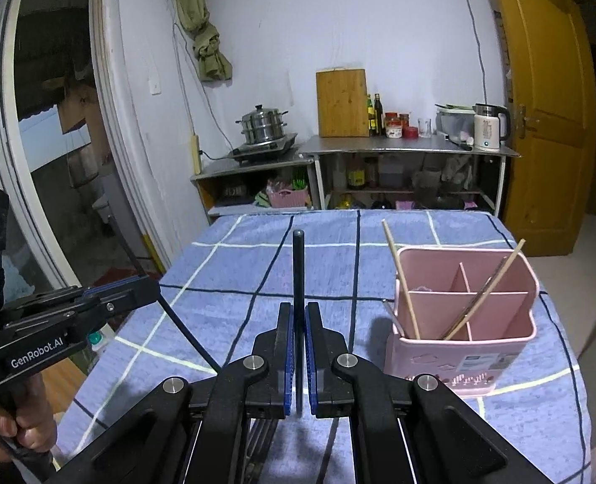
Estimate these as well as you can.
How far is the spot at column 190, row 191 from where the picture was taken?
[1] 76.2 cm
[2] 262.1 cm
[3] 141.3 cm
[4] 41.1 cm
3
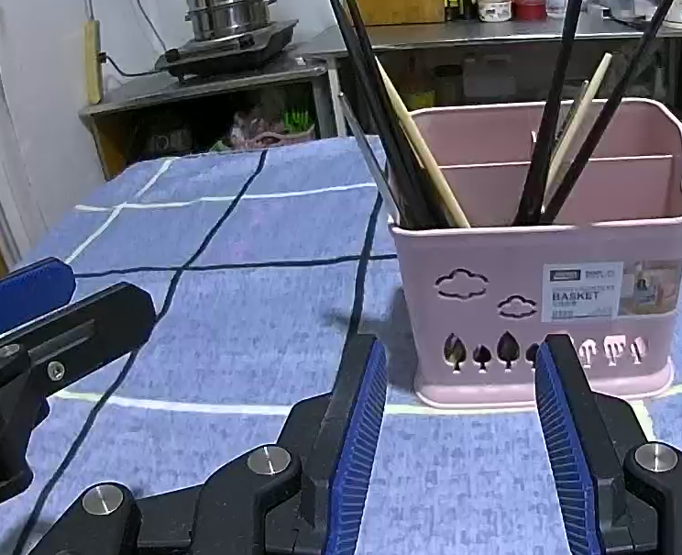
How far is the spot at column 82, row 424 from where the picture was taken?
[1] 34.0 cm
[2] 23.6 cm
1
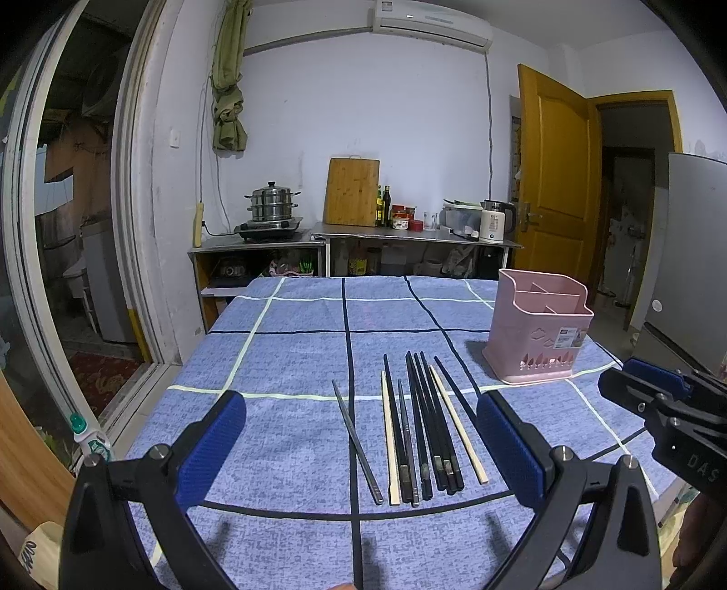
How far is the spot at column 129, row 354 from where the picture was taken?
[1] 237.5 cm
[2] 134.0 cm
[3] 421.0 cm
2
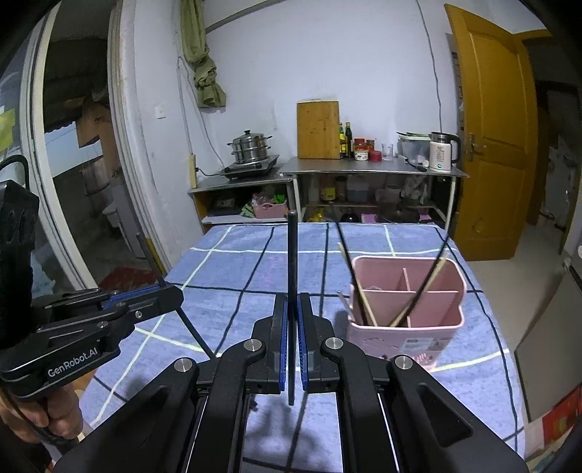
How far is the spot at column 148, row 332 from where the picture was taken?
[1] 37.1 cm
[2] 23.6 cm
1
